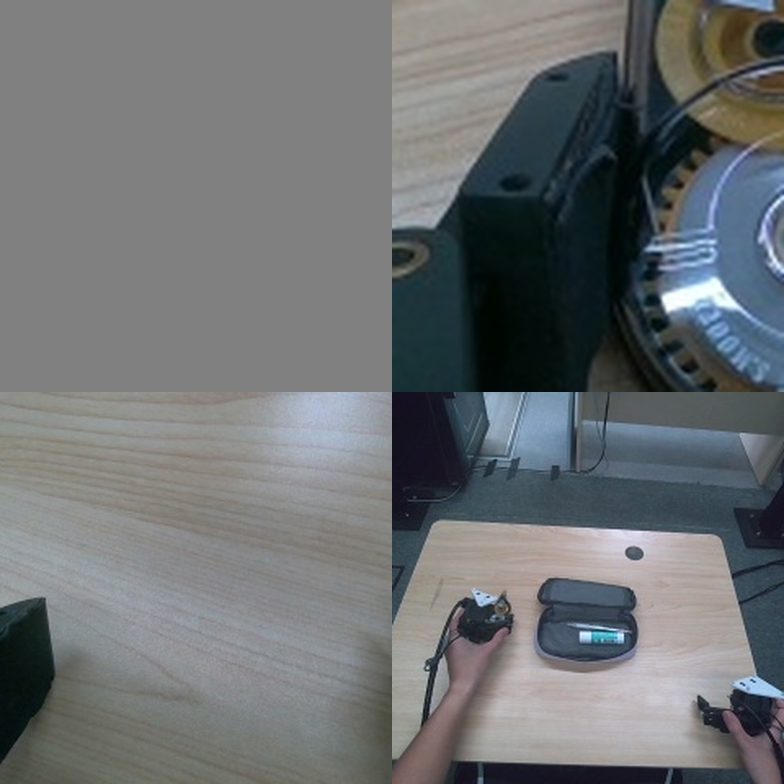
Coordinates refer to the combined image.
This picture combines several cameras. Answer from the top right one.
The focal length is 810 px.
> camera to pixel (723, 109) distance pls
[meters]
Approximately 0.085 m.
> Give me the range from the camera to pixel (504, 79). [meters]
Approximately 0.121 m.
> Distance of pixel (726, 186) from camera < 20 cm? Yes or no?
Yes.
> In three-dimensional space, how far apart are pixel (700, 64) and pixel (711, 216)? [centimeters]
Approximately 1.8 cm.
